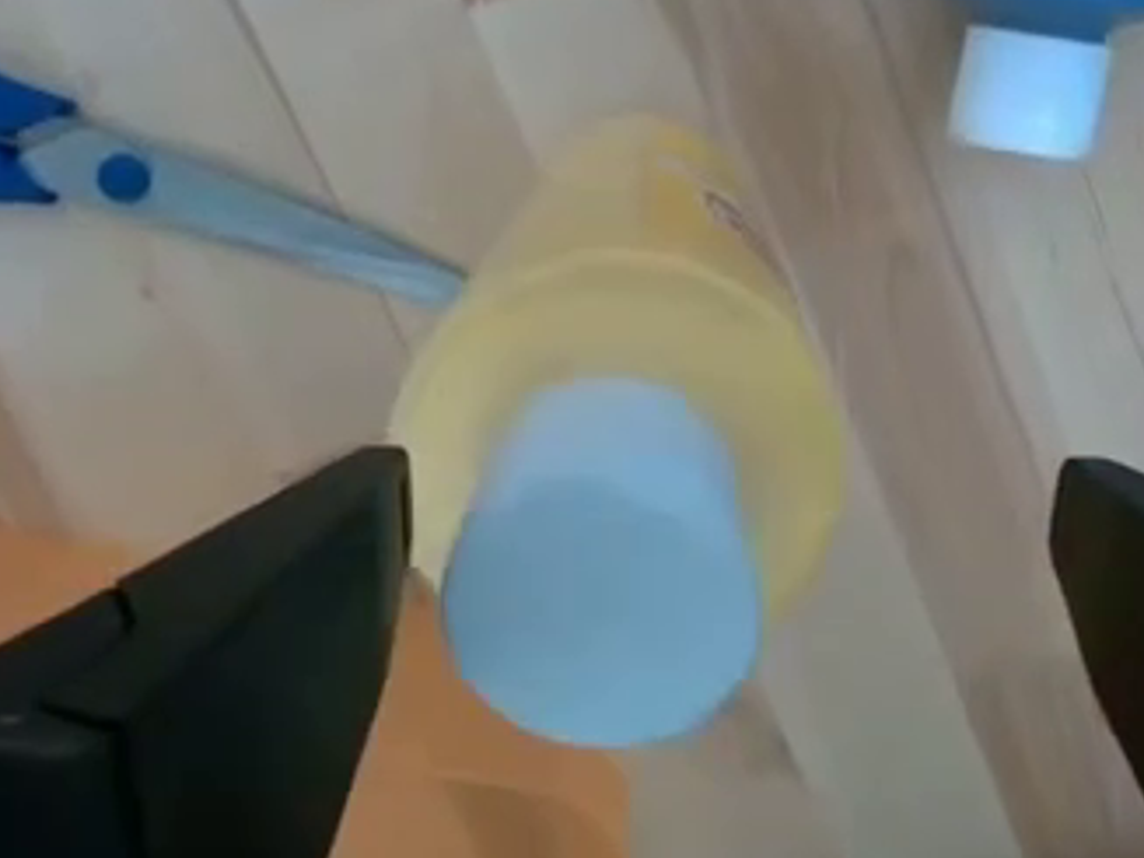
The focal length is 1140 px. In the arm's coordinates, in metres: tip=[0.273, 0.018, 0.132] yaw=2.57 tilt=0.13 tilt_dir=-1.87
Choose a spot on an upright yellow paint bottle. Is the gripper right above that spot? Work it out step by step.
Upright yellow paint bottle: at (613, 460)
Spot straight below the gripper: (744, 504)
Error right in the image ≈ -0.011 m
Error up in the image ≈ 0.008 m
Image right, in the arm's axes = (cos(yaw), sin(yaw)) = (cos(2.57), sin(2.57)) = (-0.841, 0.541)
Image up, in the arm's axes = (-sin(yaw), cos(yaw)) = (-0.541, -0.841)
Move = error right · image right + error up · image up = -0.011 · (-0.841, 0.541) + 0.008 · (-0.541, -0.841) = (0.005, -0.013) m
New position = tip + move = (0.273, 0.018) + (0.005, -0.013) = (0.278, 0.005) m
Distance to move = √(0.005² + (-0.013)²) = 0.014 m
Lined up (within 0.02 m)? 0.014 < 0.02, so yes
